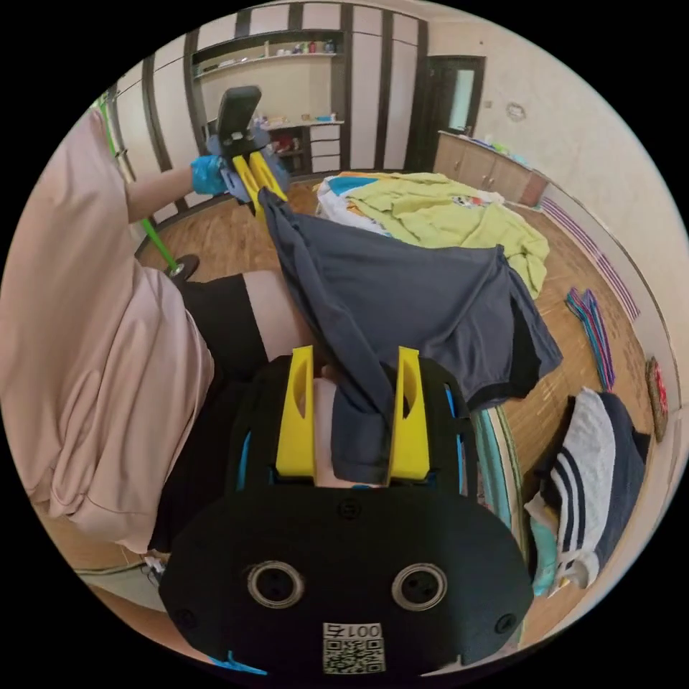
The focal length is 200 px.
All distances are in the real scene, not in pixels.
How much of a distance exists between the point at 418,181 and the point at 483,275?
62.0 cm

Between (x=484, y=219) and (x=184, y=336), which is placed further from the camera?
(x=484, y=219)

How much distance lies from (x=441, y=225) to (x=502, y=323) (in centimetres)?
32.2

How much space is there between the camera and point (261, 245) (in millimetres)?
1387

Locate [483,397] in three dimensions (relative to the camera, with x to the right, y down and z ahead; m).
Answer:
(0.200, 0.070, 0.251)

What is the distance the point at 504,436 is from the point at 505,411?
1.63 inches

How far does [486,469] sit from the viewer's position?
9.92 inches

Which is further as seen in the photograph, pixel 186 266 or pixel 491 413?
pixel 186 266

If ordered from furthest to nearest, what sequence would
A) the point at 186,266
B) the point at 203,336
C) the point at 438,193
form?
1. the point at 186,266
2. the point at 438,193
3. the point at 203,336

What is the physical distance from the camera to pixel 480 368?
0.260m

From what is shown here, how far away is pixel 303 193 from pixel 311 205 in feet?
1.407

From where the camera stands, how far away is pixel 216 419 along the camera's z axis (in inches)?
7.17

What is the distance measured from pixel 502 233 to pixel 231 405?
796mm

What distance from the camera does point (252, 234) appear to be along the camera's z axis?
1480mm

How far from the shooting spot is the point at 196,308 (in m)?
0.216

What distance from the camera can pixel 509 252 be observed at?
0.450 metres

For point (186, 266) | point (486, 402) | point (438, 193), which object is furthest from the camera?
point (186, 266)

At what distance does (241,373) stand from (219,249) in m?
1.739

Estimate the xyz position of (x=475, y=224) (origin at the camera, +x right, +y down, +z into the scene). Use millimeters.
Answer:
(378, -369, 452)

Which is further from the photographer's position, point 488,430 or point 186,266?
point 186,266

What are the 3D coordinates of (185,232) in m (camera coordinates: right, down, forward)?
(-1.846, -1.341, 1.609)

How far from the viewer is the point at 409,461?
60 millimetres

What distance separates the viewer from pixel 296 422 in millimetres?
73
